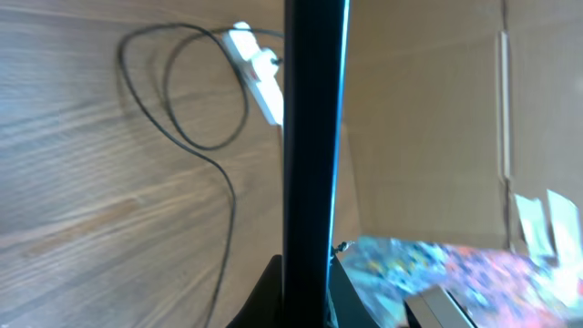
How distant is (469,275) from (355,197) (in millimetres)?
439

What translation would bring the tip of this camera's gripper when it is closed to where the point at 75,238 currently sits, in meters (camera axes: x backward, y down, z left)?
(-0.238, 0.050, 0.246)

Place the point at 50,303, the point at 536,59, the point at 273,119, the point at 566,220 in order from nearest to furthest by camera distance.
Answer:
the point at 50,303 < the point at 273,119 < the point at 536,59 < the point at 566,220

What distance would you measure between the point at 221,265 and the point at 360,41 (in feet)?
2.534

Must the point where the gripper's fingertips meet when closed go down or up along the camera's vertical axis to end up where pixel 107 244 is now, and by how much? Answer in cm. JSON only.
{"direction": "down", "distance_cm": 6.5}

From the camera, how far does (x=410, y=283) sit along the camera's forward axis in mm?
1063

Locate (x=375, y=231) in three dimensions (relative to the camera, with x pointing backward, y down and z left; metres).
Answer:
(-1.054, 0.240, -0.297)

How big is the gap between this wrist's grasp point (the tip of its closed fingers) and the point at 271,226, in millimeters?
550

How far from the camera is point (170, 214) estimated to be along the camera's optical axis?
0.436 metres

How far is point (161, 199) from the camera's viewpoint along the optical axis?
424mm

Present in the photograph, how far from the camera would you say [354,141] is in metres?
1.011

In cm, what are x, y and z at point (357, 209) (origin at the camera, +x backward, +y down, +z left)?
(-105.6, 15.9, -23.2)

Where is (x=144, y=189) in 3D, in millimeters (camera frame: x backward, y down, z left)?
(-404, 34, 203)

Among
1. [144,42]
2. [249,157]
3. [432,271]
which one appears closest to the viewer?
[144,42]

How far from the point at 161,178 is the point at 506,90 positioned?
2.796 feet

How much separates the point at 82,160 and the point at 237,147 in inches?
10.20

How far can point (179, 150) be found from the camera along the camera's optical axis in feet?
1.488

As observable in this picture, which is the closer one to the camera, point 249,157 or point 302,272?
point 302,272

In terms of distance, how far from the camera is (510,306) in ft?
2.999

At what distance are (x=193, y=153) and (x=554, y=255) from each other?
38.45 inches

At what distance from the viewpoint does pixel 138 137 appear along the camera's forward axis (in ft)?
1.315

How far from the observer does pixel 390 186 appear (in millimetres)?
983

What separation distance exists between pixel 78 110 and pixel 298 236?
1.251 feet

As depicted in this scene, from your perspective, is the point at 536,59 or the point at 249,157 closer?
the point at 249,157

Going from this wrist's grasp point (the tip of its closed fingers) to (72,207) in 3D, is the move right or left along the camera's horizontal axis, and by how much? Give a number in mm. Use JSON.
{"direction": "left", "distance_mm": 248}

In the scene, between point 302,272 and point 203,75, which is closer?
point 302,272

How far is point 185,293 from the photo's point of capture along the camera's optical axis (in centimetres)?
45.2
